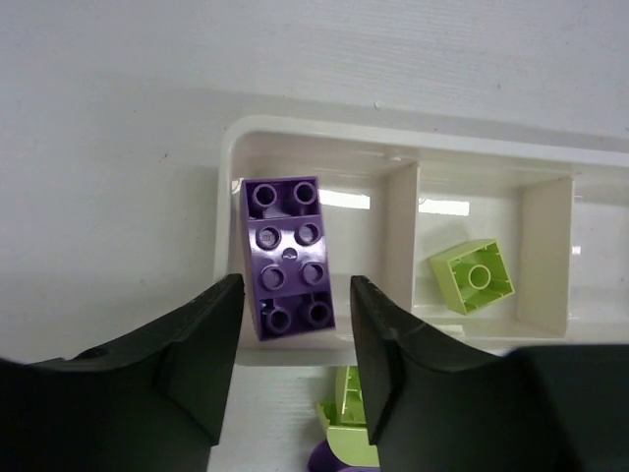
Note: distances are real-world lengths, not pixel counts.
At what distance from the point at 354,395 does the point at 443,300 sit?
0.07 metres

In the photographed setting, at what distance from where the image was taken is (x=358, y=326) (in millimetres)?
128

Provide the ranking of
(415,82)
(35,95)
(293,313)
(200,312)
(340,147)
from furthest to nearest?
(415,82)
(35,95)
(340,147)
(293,313)
(200,312)

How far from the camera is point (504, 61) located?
0.773ft

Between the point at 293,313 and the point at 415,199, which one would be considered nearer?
the point at 293,313

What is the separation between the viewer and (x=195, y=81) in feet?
0.67

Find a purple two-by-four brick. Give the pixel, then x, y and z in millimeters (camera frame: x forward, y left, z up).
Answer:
[287, 254], at (134, 10, -4)

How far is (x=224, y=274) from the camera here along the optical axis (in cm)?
14.7

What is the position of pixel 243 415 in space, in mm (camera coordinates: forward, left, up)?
(209, 40, -95)

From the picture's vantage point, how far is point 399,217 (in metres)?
0.20

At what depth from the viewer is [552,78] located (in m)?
0.24

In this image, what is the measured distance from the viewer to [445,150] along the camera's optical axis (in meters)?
0.17

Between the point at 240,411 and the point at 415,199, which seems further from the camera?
the point at 240,411

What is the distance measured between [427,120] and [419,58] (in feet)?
0.12

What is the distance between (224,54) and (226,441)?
0.21m

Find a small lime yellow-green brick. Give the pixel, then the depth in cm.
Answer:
[472,276], 20.8 cm

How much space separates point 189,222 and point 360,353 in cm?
12.2

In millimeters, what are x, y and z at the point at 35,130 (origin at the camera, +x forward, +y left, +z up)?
(192, 142, 56)

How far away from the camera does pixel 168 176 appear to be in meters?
0.20
